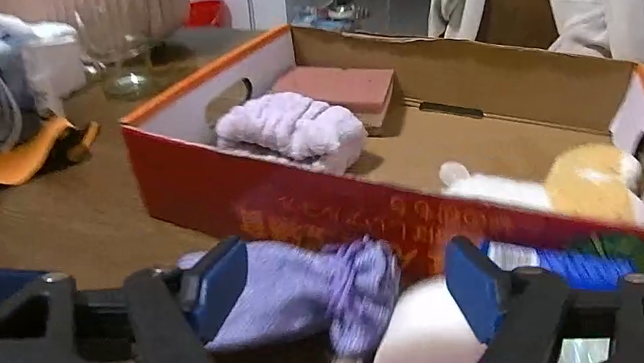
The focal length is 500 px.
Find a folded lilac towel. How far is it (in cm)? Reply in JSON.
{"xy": [293, 131], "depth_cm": 34.2}
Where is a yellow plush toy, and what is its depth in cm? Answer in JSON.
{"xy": [591, 178], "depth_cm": 24.5}
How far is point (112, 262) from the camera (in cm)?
28.3
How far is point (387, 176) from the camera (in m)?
0.35
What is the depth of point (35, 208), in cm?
33.4
